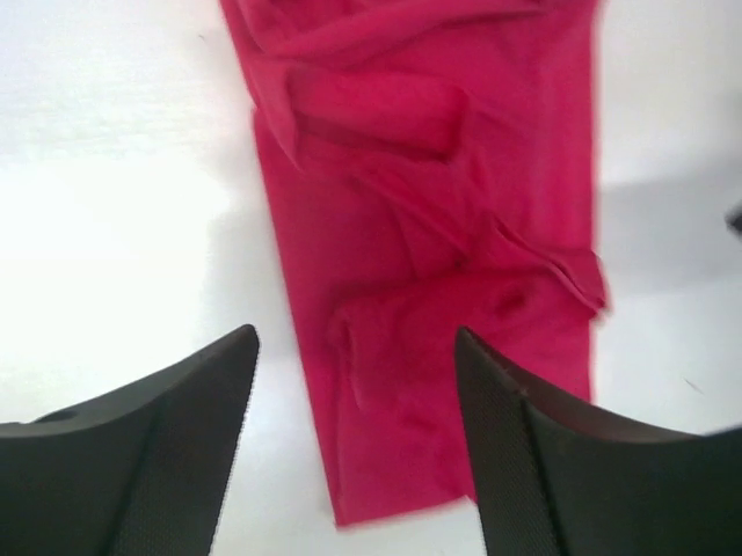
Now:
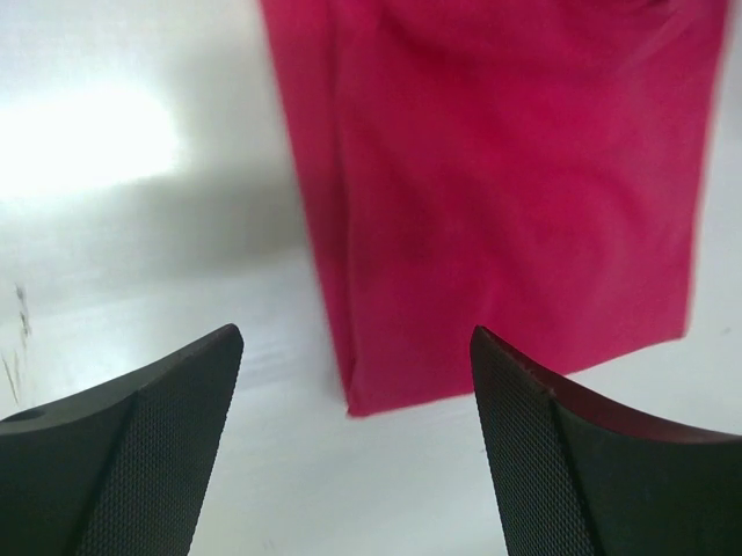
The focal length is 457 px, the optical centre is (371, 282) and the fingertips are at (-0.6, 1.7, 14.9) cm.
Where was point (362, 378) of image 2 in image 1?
[346, 497]
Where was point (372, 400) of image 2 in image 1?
[354, 514]
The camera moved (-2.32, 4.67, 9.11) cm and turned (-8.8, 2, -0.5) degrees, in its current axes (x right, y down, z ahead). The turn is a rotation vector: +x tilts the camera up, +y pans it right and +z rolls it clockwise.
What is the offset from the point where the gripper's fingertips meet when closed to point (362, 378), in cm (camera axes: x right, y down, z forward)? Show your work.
Same point in image 1: (346, 497)
Lens distortion: small, but the point shifts too little to triangulate reliably
Depth ~ 21.0 cm
Right of the camera = (x - centre x) * depth / focal length = (362 - 371) * 21.0 / 457 = -0.4 cm
Down from the camera = (y - centre y) * depth / focal length = (378 - 282) * 21.0 / 457 = 4.4 cm
Offset = (right, down, depth) - fingertips = (-0.4, 4.4, 21.0) - (-0.6, 1.7, 14.9) = (0.2, 2.7, 6.1) cm
Between the fingers? no
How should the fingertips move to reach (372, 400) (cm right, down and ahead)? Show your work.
Same point in image 1: (354, 514)
Lens distortion: small
Without the rotation = (354, 514) rotated by (8.8, -2, 0.5) degrees = (338, 432)
Parallax in x = 338 - 372 = -34 px
Pixels from centre = 338 - 371 = -33 px
Depth = (focal length * move right - pixels from centre * move ahead) / parallax = (457 * (-2.32) - (-33) * 9.11) / (-34) = (-1060.24 - (-300.63)) / (-34) = -759.61 / (-34) = 22.3 cm
Right of the camera = (x - centre x) * depth / focal length = (372 - 371) * 22.3 / 457 = 0.0 cm
Down from the camera = (y - centre y) * depth / focal length = (400 - 282) * 22.3 / 457 = 5.8 cm
Offset = (right, down, depth) - fingertips = (0.0, 5.8, 22.3) - (-0.6, 1.7, 14.9) = (0.6, 4.1, 7.4) cm
Between the fingers? no
